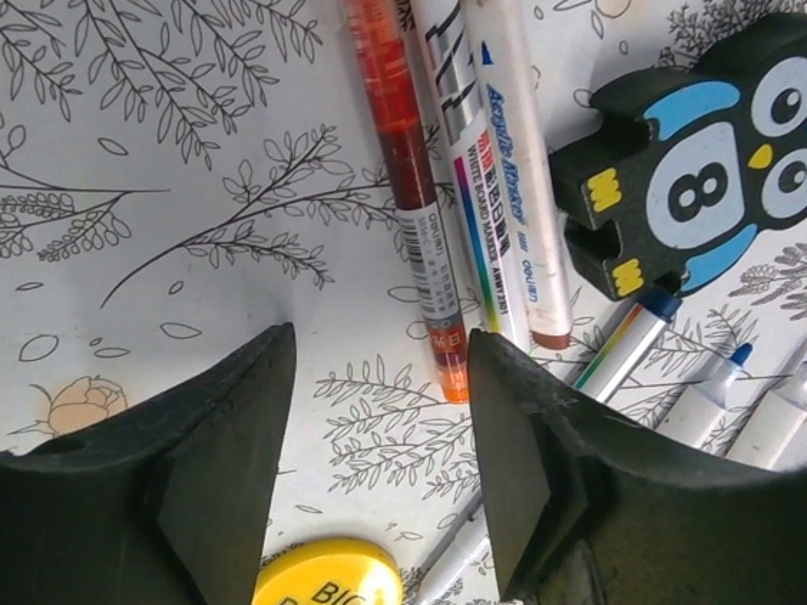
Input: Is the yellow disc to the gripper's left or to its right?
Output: Left.
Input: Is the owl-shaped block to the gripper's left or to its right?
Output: Right.
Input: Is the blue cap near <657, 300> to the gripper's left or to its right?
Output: Right.
